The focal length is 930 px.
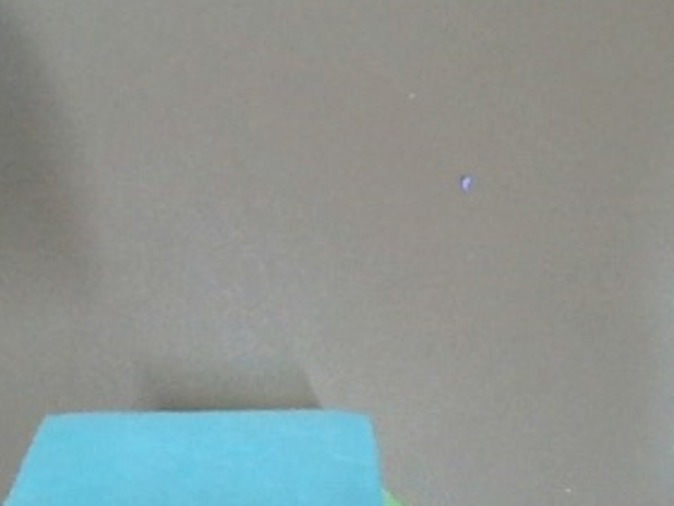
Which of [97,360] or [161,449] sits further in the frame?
[97,360]

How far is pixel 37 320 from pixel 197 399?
0.066 metres

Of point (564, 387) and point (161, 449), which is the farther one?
point (564, 387)

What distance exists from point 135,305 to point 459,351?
0.131 metres

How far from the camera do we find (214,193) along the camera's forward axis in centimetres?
33.1

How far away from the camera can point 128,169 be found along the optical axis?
319 mm

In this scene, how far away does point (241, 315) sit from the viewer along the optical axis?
342mm

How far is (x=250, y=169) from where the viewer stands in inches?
13.16

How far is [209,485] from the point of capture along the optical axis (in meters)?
0.143

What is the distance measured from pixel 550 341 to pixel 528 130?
8.7 cm

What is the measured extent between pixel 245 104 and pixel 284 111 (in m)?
0.014

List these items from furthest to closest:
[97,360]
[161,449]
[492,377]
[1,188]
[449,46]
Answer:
[492,377] > [449,46] > [97,360] > [1,188] > [161,449]

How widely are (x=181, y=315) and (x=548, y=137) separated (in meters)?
0.159

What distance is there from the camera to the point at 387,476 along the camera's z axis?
37.3 cm

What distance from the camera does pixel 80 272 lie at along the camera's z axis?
319mm

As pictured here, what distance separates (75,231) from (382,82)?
0.407 ft

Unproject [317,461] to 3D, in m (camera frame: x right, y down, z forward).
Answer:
(-0.003, 0.034, 0.154)

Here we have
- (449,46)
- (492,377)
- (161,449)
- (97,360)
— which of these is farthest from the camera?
(492,377)

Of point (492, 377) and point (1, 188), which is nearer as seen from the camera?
point (1, 188)

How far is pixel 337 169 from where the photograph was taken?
0.346m

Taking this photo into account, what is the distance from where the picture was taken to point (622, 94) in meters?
0.382

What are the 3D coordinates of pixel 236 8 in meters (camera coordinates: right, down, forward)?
(-0.036, -0.086, 0.323)

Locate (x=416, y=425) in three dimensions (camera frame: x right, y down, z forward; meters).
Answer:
(0.031, 0.069, 0.374)
